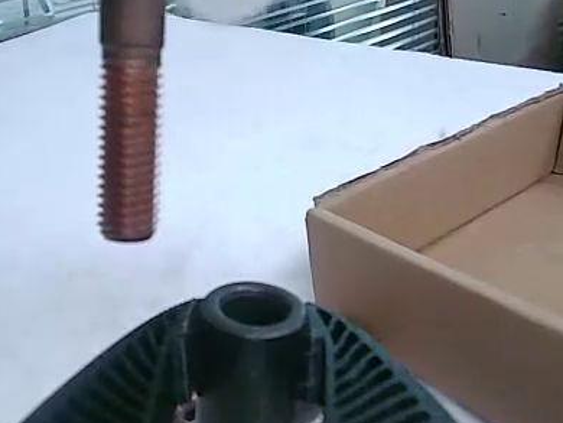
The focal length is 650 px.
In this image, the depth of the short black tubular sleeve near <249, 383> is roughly 113 mm.
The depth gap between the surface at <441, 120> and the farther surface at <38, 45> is 194 mm.
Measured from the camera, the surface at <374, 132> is 383 mm away.
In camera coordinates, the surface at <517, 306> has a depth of 156 mm.
